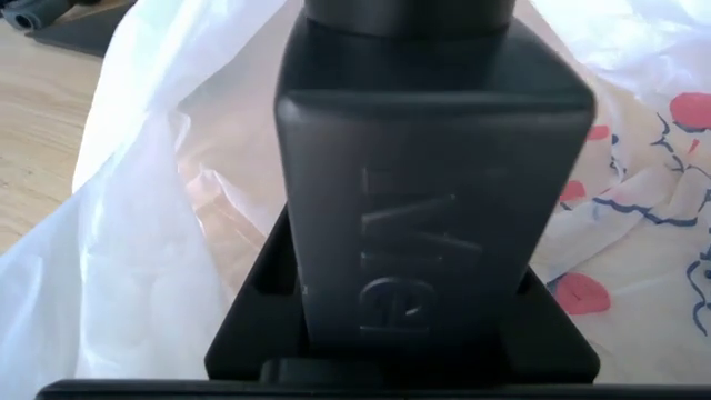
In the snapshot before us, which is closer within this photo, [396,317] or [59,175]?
[396,317]

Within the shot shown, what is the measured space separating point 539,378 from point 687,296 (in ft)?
0.52

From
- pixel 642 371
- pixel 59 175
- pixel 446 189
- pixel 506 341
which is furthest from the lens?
pixel 59 175

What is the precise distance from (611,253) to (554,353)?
5.64 inches

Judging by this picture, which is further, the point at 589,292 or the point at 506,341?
the point at 589,292

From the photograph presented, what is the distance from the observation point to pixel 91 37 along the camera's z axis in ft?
1.33

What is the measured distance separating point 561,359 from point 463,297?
2.5cm

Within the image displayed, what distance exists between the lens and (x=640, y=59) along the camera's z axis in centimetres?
18.0

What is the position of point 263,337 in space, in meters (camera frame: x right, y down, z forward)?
(-0.018, 0.027, 0.070)

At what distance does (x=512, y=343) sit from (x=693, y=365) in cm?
14.6

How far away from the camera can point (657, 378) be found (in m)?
0.15

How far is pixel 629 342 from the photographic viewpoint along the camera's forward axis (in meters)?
0.16

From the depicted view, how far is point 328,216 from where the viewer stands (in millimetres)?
52

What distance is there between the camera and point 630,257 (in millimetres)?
178

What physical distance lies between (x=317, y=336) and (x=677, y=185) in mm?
218

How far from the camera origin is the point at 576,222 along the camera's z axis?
0.18 m

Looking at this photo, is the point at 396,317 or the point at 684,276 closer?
the point at 396,317

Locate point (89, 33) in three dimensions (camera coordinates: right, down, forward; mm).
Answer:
(-306, -190, 409)

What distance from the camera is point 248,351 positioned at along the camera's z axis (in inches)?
2.65

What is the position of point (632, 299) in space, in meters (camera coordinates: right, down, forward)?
(0.130, 0.047, 0.168)

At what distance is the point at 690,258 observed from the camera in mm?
173

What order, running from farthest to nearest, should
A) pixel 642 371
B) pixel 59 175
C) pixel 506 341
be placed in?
pixel 59 175 > pixel 642 371 > pixel 506 341
